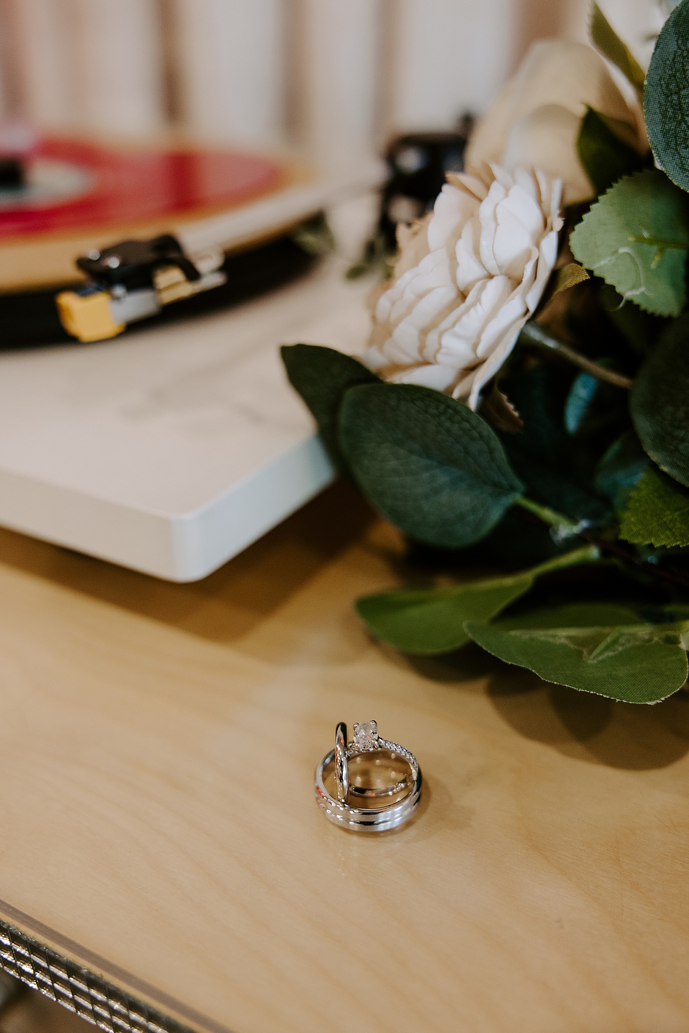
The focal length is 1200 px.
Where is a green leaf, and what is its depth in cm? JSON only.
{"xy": [451, 608], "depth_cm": 29.7}
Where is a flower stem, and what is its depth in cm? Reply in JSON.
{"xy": [571, 356], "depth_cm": 27.7}
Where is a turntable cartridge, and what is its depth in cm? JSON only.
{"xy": [134, 285], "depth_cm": 30.9}
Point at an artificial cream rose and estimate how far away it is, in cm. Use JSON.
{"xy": [467, 281], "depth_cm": 25.9}
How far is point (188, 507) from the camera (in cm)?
28.1
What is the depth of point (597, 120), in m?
0.27
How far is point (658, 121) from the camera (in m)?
0.25
